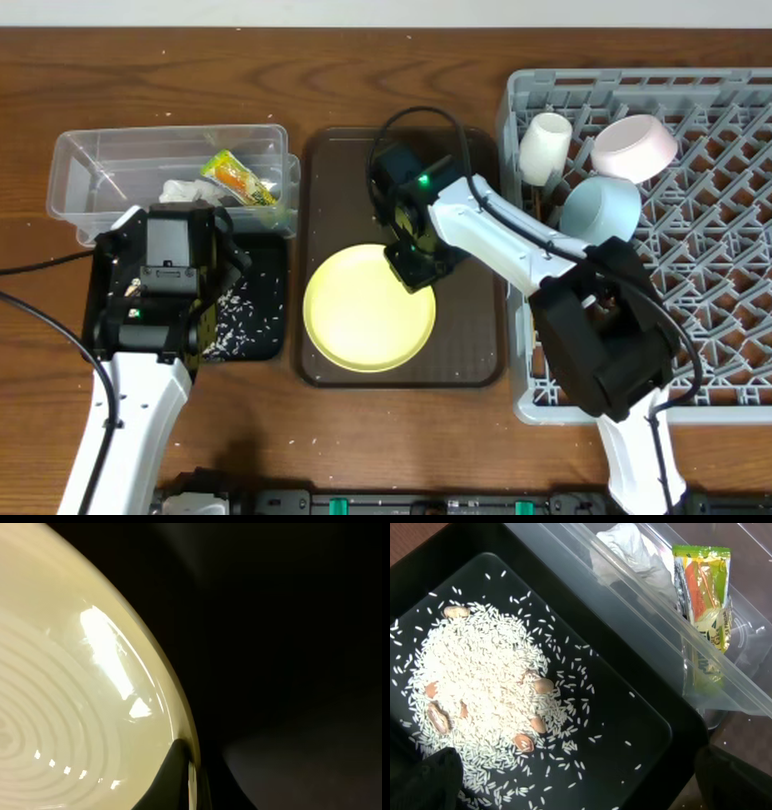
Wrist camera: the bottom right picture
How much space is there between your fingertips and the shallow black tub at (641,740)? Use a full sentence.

The shallow black tub at (641,740) is located 16.4 centimetres from the end effector's fingertips.

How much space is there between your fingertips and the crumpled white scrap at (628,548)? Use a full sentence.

The crumpled white scrap at (628,548) is located 19.7 centimetres from the end effector's fingertips.

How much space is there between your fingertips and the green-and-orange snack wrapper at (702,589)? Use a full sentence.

The green-and-orange snack wrapper at (702,589) is located 21.7 centimetres from the end effector's fingertips.

